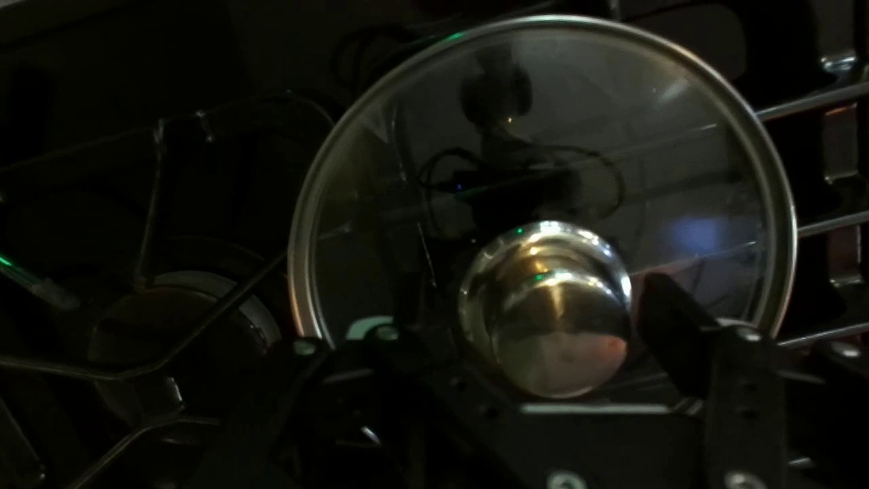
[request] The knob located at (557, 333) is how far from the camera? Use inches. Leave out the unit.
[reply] 6.0
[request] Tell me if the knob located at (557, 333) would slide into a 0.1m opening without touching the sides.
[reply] Yes.
